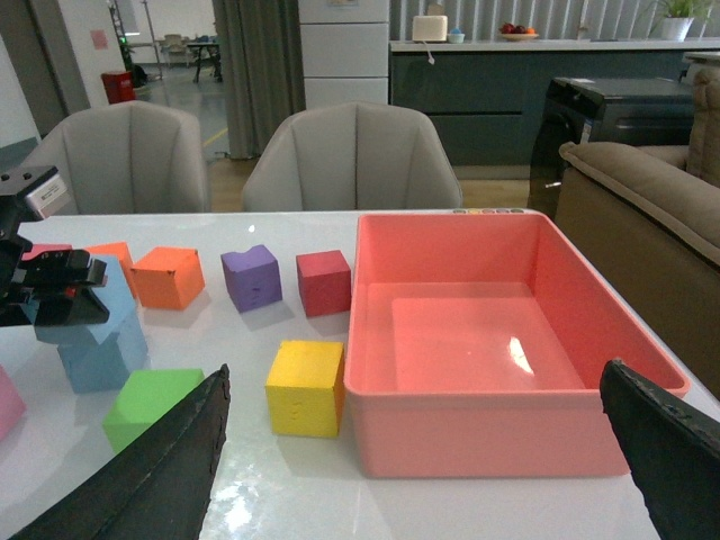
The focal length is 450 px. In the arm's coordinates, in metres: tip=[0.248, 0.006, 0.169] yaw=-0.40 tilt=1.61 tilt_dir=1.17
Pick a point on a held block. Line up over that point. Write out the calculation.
Held block: at (116, 293)
Where the gripper would land: below the image
Gap right in the image ≈ -0.246 m
Gap up in the image ≈ 0.290 m
Image right, in the arm's axes = (cos(yaw), sin(yaw)) = (cos(-0.40), sin(-0.40)) = (0.921, -0.389)
Image up, in the arm's axes = (-sin(yaw), cos(yaw)) = (0.389, 0.921)
Move = gap right × image right + gap up × image up = -0.246 × (0.921, -0.389) + 0.290 × (0.389, 0.921) = (-0.114, 0.363) m
Goal = tip + move = (0.248, 0.006) + (-0.114, 0.363) = (0.134, 0.369) m
Distance to move = √((-0.114)² + 0.363²) = 0.380 m
Lined up before moving (within 0.02 m)? 0.380 ≥ 0.02, so no
